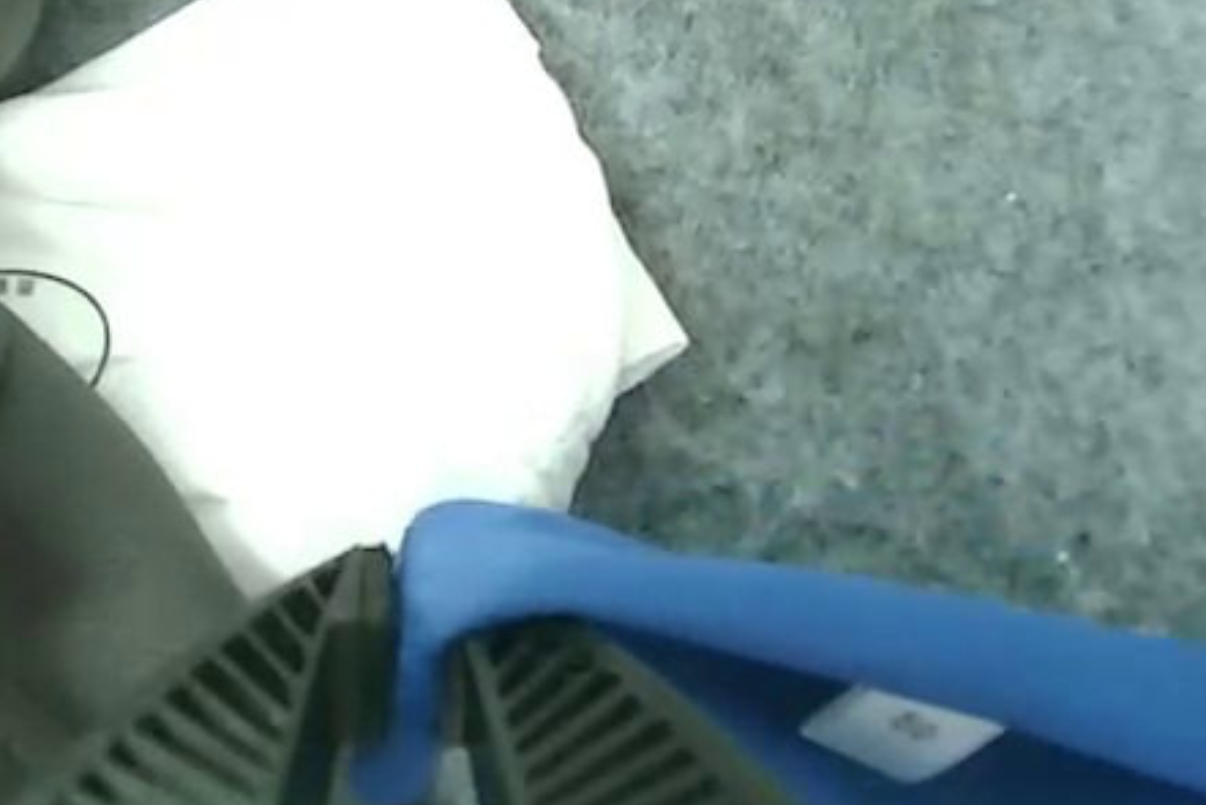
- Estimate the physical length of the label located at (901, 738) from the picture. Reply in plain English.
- About 1.6 cm.
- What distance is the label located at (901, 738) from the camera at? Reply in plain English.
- About 12.9 cm from the camera.
